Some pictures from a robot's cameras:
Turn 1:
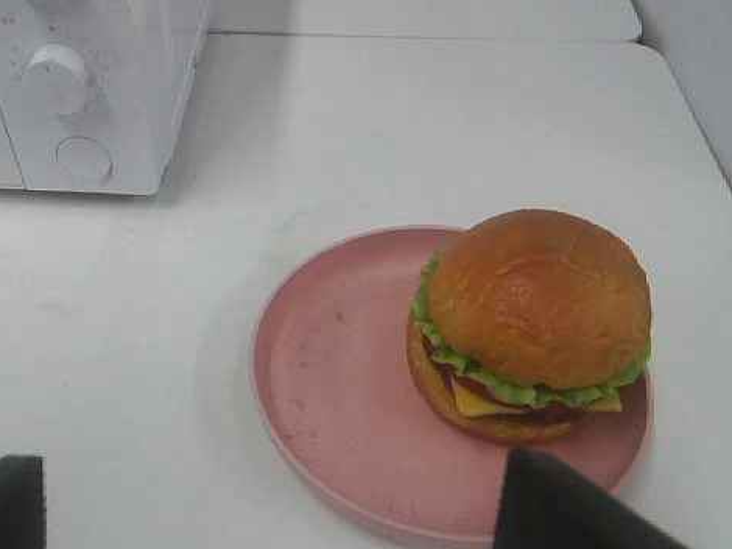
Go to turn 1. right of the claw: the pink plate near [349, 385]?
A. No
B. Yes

B

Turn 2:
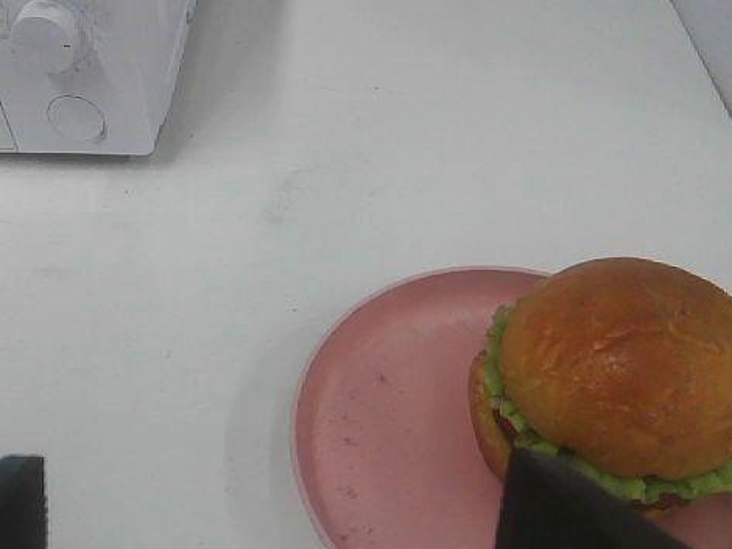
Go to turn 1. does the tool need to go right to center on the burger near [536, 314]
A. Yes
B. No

A

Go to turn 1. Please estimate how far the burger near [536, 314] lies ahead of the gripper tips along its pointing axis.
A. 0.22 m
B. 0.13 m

A

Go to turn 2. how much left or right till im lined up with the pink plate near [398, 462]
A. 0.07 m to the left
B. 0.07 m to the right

B

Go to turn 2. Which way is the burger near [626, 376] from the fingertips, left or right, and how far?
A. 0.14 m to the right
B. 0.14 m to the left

A

